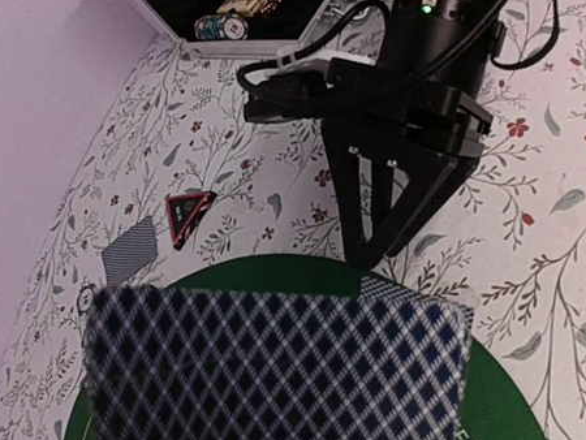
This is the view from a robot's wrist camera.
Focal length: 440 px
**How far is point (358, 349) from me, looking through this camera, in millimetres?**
~61 mm

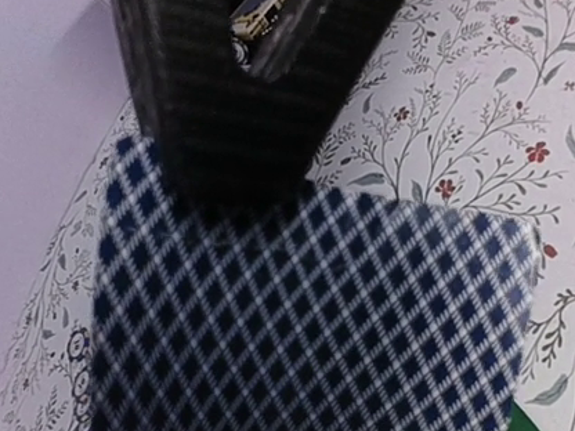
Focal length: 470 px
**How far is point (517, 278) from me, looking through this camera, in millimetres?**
~55 mm

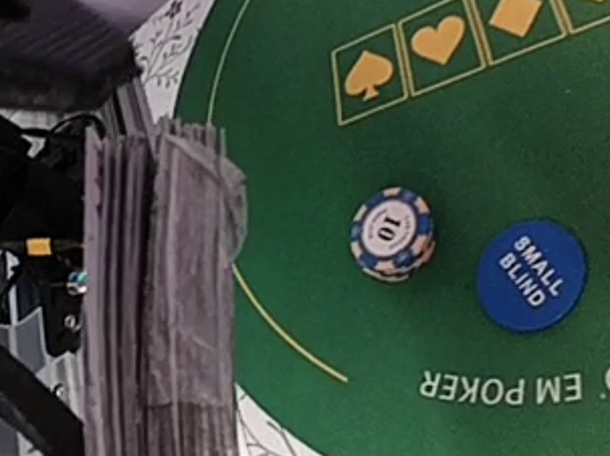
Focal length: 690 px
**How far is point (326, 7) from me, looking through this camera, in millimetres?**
~425 mm

